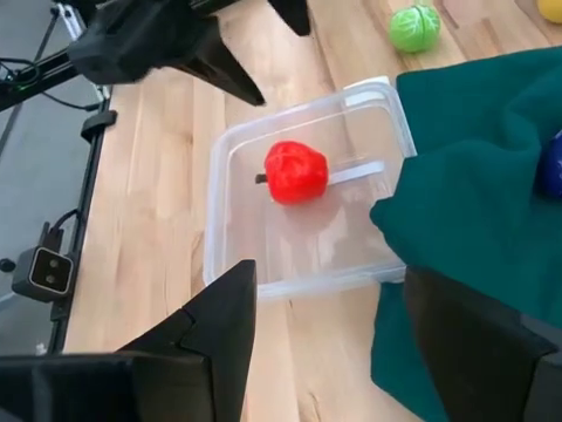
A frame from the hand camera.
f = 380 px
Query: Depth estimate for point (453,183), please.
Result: about 8.7 inches
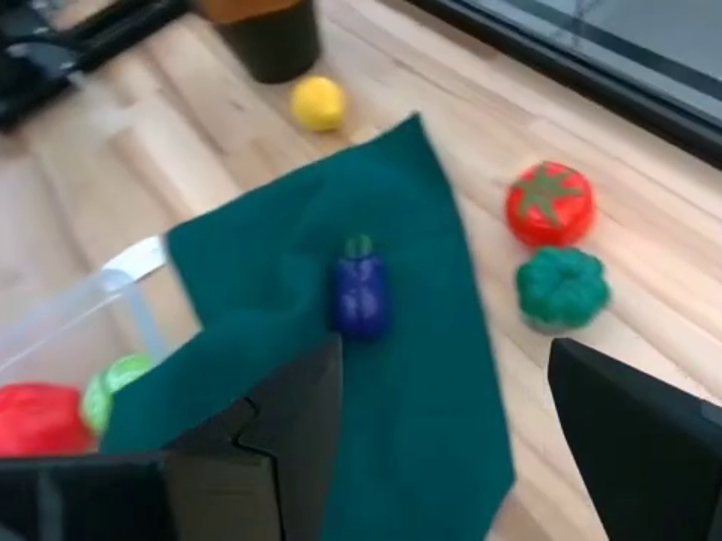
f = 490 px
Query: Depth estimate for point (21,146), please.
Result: about 21.1 inches
